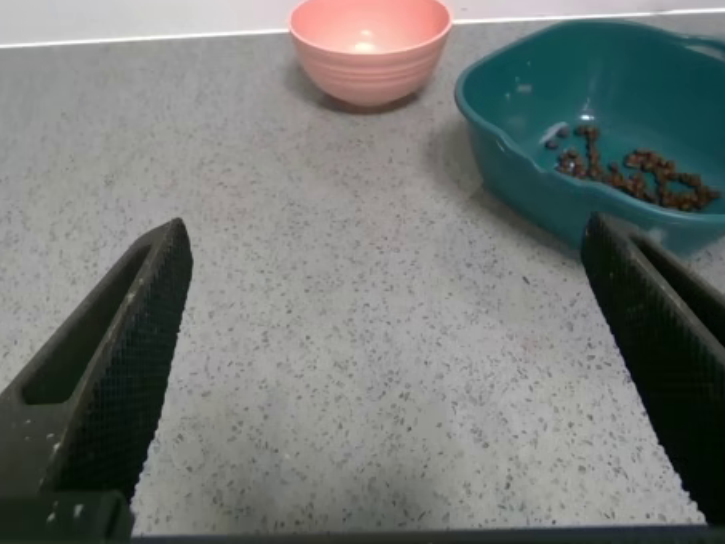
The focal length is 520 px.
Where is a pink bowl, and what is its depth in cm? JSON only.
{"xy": [367, 29], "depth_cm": 51.8}
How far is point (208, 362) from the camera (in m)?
0.304
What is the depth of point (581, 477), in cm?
25.3
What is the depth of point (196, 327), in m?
0.322
